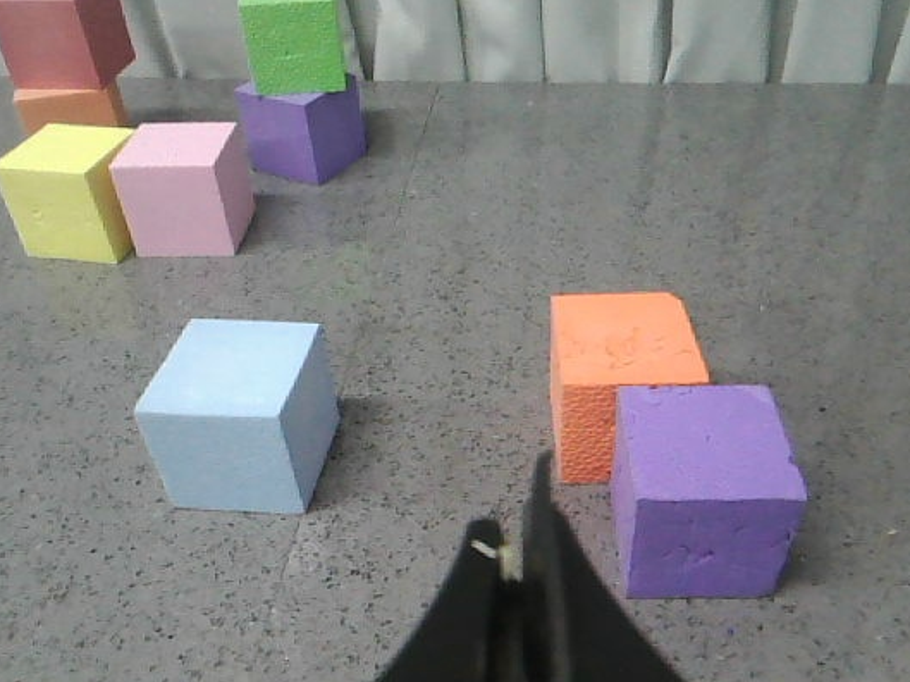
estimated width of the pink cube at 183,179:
0.082 metres.
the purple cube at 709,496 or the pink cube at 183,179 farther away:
The pink cube.
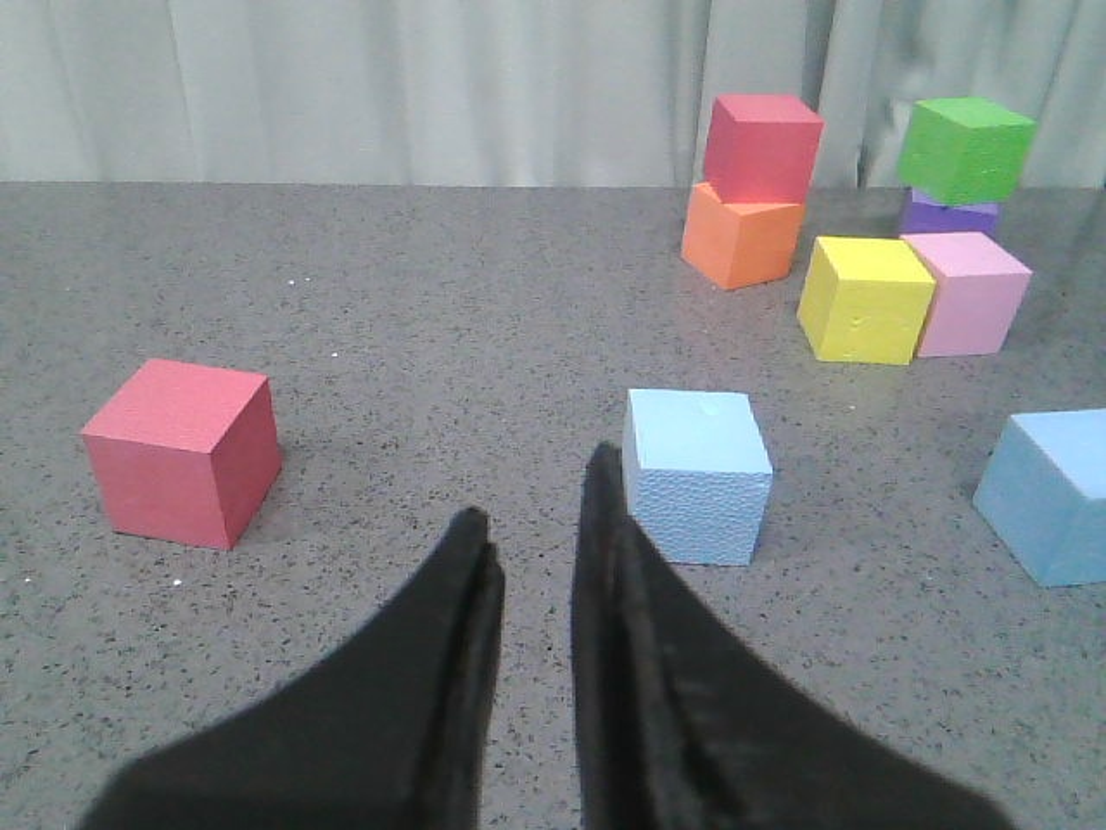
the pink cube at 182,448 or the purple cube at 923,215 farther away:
The purple cube.
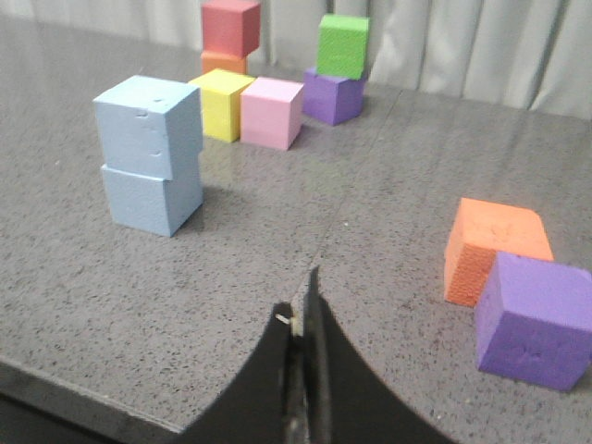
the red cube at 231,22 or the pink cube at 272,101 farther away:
The red cube.
